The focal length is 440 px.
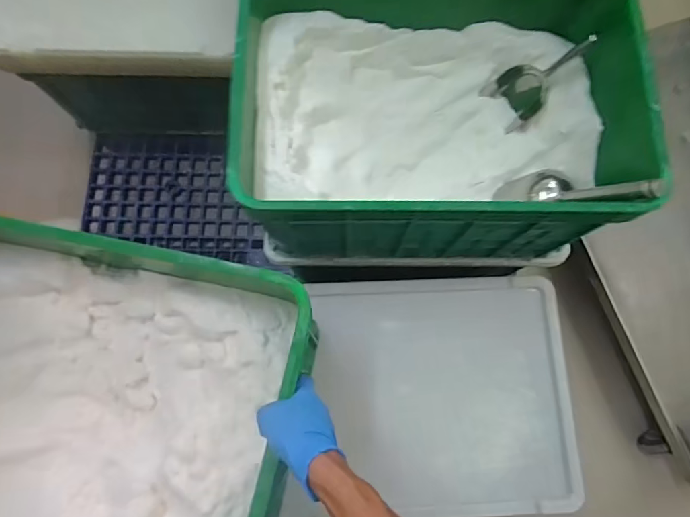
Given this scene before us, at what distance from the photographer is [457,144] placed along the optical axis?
898mm

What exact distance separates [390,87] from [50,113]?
1315 mm

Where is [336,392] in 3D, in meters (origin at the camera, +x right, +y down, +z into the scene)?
(-0.015, 0.262, 0.864)

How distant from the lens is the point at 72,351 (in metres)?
0.70

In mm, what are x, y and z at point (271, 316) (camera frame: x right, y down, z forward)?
(-103, 82, 625)

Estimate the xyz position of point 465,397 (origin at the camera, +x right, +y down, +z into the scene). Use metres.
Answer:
(0.241, 0.277, 0.876)

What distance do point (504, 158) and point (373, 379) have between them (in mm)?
517

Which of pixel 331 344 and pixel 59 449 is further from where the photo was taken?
pixel 331 344

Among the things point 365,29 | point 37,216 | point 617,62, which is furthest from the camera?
point 37,216

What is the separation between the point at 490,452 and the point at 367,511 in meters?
0.55

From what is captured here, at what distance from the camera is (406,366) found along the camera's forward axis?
89.0cm

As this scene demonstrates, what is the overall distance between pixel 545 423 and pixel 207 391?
62.9 centimetres

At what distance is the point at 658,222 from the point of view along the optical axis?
125.2cm

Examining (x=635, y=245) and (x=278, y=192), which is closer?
(x=278, y=192)

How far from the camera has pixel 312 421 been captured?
0.46 metres

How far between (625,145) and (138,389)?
84.7 centimetres

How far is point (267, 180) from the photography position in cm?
69.4

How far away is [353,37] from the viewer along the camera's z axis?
827mm

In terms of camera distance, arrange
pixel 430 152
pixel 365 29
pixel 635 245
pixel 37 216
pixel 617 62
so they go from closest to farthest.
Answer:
pixel 617 62 < pixel 365 29 < pixel 430 152 < pixel 635 245 < pixel 37 216

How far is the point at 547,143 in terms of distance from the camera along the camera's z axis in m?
0.83

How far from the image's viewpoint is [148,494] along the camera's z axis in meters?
0.59

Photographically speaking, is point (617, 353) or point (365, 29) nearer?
point (365, 29)

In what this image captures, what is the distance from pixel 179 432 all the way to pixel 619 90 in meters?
0.86
